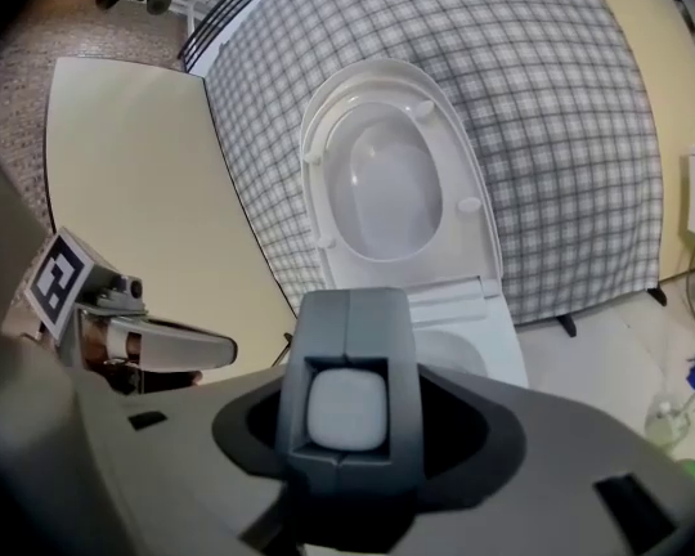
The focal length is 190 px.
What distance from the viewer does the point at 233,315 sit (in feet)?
3.084

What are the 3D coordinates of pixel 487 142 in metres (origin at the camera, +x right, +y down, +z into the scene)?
(0.384, -0.378, 0.390)

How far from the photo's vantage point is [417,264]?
36.7cm

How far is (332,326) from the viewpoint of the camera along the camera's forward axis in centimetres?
7.8

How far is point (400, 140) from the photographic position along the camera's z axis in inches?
13.42

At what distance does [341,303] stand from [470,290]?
1.099 ft

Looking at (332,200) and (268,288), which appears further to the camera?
(268,288)

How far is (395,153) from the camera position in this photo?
0.357 metres

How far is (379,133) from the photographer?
35.3 cm

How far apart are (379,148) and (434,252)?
25.5 centimetres

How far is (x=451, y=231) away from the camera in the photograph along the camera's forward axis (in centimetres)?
31.5

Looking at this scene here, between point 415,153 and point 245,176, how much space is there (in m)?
0.917

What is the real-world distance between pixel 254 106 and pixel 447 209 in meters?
0.950

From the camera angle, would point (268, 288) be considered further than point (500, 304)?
Yes

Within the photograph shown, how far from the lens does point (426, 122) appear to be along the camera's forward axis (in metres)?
0.262

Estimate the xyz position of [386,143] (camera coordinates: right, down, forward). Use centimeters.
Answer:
(8.0, -28.8, 35.6)

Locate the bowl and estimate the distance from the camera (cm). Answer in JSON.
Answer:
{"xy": [466, 348], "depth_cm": 27.4}

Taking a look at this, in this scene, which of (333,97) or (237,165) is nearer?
(333,97)
